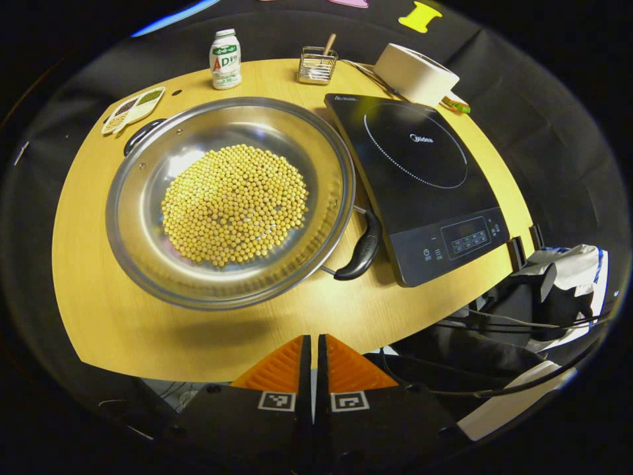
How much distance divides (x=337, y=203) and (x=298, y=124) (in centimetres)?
13.9

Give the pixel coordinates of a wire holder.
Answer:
(317,64)

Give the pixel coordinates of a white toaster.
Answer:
[415,72]

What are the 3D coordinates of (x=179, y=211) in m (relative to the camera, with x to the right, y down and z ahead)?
(-0.175, -0.039, 0.227)

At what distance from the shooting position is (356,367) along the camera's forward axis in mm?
89

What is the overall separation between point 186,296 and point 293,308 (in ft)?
0.412

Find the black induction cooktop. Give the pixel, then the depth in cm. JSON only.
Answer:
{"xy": [417, 178], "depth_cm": 25.5}

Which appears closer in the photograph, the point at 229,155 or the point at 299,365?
the point at 299,365

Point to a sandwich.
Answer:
(457, 104)

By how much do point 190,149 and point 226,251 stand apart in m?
0.178

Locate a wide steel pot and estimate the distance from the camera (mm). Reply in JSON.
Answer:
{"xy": [153, 244], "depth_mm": 202}

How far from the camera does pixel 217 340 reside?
0.693 feet

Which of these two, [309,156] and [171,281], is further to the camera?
[309,156]

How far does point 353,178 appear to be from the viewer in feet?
0.691

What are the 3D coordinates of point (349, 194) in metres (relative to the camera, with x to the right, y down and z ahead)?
(0.034, -0.049, 0.209)

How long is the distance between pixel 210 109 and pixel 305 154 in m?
0.155

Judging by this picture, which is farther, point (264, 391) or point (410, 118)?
point (410, 118)

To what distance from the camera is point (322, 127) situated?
0.748ft

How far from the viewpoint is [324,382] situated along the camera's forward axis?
2.94 inches

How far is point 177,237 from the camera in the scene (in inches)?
8.61

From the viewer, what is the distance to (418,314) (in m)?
0.265

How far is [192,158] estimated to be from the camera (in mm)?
243

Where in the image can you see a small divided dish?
(132, 109)
